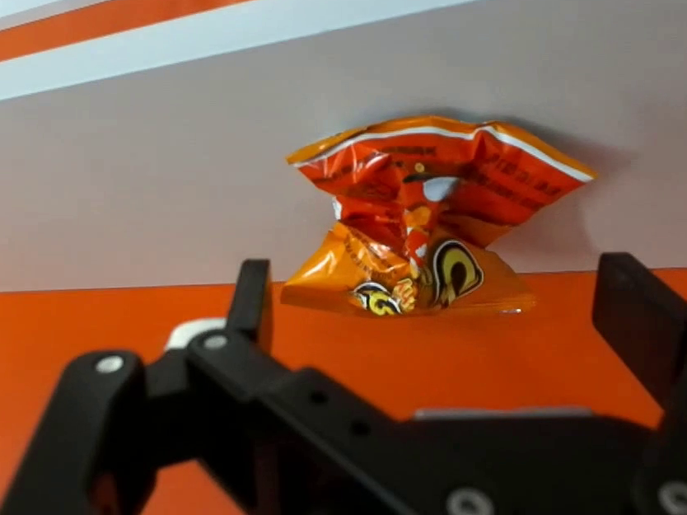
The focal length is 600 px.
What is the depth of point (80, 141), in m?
0.285
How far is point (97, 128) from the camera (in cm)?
27.4
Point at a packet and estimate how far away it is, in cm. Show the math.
Position in the image: (436, 182)
Opposite edges: (435, 310), (443, 117)
Size in pixels = √((443 - 435)² + (310 - 117)²) = 193 px
Physical size ≈ 7.2 cm
Distance = focal length × physical size / size in pixels = 600 × 7.2 / 193 = 22.4 cm
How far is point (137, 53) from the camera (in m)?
0.242
